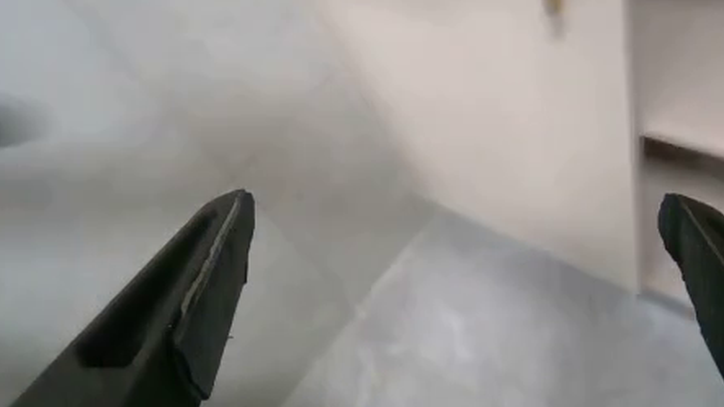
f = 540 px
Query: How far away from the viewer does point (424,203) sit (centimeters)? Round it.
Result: 97 cm
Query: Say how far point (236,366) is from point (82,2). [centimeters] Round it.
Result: 55 cm
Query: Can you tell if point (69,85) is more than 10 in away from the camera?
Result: Yes
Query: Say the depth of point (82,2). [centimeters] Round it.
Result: 54 cm
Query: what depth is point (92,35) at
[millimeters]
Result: 558 mm
